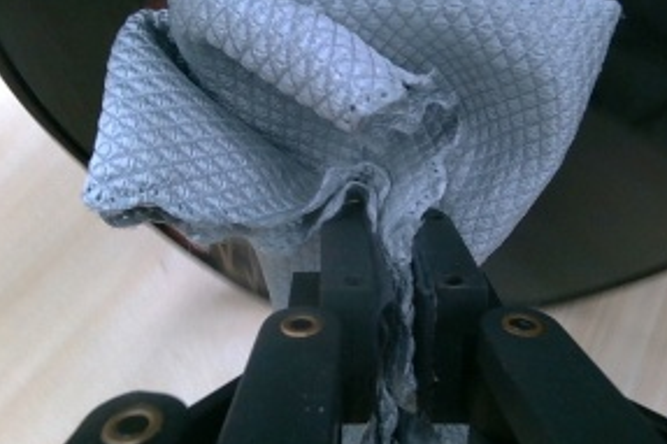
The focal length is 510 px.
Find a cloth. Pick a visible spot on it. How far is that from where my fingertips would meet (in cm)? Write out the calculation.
Where the fingertips would meet: pixel (377, 247), depth ~ 11.4 cm
Cloth: pixel (377, 77), depth ~ 8.2 cm
Forward = object depth - fingertip depth = 8.2 - 11.4 = -3.2 cm
Right of the fingertips ~ -0.3 cm
Down from the fingertips ~ -3.0 cm
Straight-line distance = sqrt(forward**2 + right**2 + down**2) = sqrt((-3.2)**2 + (-0.3)**2 + (-3.0)**2) = 4.4 cm
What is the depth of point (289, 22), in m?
0.080
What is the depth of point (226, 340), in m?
0.183
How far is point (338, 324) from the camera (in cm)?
6.9
